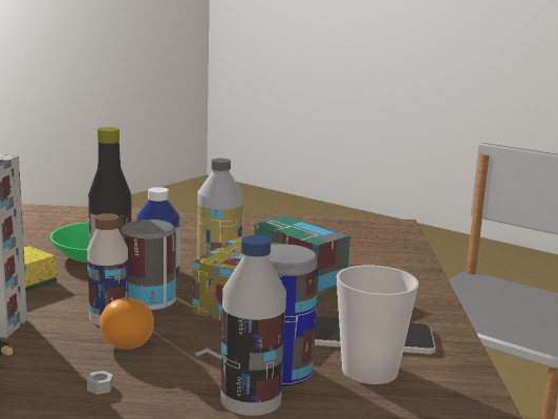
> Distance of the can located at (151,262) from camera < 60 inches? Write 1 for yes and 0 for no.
1
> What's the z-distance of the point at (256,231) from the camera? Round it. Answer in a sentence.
The camera's distance to the point at (256,231) comes out to 48 inches.
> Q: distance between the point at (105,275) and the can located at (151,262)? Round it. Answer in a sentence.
Between the point at (105,275) and the can located at (151,262), the distance is 3 inches.
